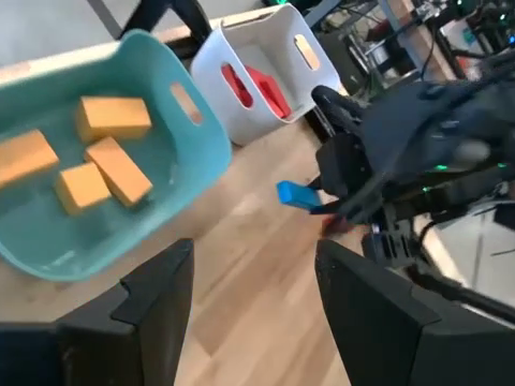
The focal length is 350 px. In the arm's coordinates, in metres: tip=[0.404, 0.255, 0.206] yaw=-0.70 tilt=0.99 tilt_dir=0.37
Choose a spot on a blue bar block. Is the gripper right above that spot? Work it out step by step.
Blue bar block: at (297, 196)
Where the gripper would land: (77, 324)
Error right in the image ≈ 0.177 m
Error up in the image ≈ 0.132 m
Image right, in the arm's axes = (cos(yaw), sin(yaw)) = (cos(-0.70), sin(-0.70)) = (0.765, -0.644)
Image up, in the arm's axes = (-sin(yaw), cos(yaw)) = (0.644, 0.765)
Move = error right × image right + error up × image up = 0.177 × (0.765, -0.644) + 0.132 × (0.644, 0.765) = (0.220, -0.013) m
New position = tip + move = (0.404, 0.255) + (0.220, -0.013) = (0.624, 0.242) m
Distance to move = √(0.220² + (-0.013)²) = 0.220 m
Lined up (within 0.02 m)? 0.220 ≥ 0.02, so no
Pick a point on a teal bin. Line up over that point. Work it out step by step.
Teal bin: at (61, 247)
Where the gripper would land: (77, 324)
Error right in the image ≈ -0.024 m
Error up in the image ≈ 0.057 m
Image right, in the arm's axes = (cos(yaw), sin(yaw)) = (cos(-0.70), sin(-0.70)) = (0.765, -0.644)
Image up, in the arm's axes = (-sin(yaw), cos(yaw)) = (0.644, 0.765)
Move = error right × image right + error up × image up = -0.024 × (0.765, -0.644) + 0.057 × (0.644, 0.765) = (0.018, 0.059) m
New position = tip + move = (0.404, 0.255) + (0.018, 0.059) = (0.422, 0.314) m
Distance to move = √(0.018² + 0.059²) = 0.062 m
Lined up already (within 0.02 m)? 0.062 ≥ 0.02, so no
